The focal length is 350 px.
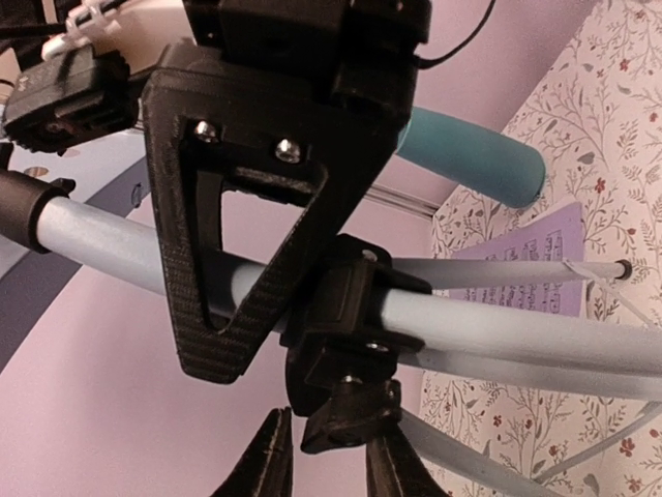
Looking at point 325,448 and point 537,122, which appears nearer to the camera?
point 325,448

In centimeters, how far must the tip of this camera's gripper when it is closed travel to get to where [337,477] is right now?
54.7

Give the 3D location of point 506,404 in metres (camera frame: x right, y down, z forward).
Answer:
(0.226, 0.203, 0.378)

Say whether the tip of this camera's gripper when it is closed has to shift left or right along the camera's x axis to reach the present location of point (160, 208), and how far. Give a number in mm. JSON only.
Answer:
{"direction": "left", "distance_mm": 42}

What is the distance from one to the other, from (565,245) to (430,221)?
20.21 inches

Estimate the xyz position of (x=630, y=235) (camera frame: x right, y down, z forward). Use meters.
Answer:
(0.302, -0.008, 0.263)

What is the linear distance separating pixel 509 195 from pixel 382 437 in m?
0.464

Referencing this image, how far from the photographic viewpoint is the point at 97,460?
42.2cm

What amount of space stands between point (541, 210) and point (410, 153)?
202mm

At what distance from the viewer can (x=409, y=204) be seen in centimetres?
85.3

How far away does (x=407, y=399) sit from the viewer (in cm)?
61.1

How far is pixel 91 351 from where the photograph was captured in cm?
51.3

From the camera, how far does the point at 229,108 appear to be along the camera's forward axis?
0.250 ft

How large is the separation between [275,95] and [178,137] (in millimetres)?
25

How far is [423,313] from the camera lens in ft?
0.251

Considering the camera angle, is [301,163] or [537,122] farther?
[537,122]

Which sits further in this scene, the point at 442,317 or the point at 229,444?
the point at 229,444

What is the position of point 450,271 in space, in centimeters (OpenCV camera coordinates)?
(5.2, 1.2, 14.3)

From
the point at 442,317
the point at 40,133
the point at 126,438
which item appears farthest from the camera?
the point at 126,438

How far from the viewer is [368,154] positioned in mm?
80

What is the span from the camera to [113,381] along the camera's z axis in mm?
500

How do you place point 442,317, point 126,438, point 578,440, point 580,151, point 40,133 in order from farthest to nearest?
point 126,438 > point 580,151 > point 578,440 > point 40,133 > point 442,317

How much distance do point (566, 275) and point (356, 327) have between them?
18.0cm

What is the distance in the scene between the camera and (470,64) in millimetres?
538

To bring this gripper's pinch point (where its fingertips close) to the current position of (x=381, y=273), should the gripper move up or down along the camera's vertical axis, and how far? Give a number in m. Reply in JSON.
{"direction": "up", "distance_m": 0.045}

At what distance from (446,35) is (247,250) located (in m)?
0.554

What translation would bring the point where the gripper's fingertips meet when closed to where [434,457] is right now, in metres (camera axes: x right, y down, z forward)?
(0.038, 0.025, 0.014)
